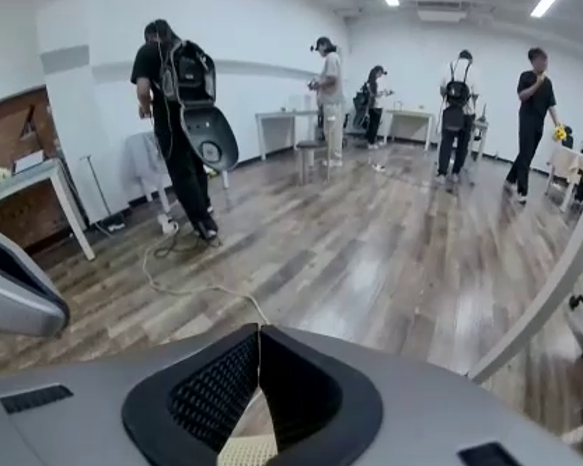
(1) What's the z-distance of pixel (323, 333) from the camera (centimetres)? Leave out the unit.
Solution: 84.6
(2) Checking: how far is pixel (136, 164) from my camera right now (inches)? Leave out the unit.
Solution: 70.1
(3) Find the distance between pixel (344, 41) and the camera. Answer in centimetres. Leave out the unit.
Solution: 424.6
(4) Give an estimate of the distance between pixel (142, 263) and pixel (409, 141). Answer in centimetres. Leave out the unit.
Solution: 609.2
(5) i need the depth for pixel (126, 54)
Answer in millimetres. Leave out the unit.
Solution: 1277
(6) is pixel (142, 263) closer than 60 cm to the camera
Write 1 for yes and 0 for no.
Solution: 0
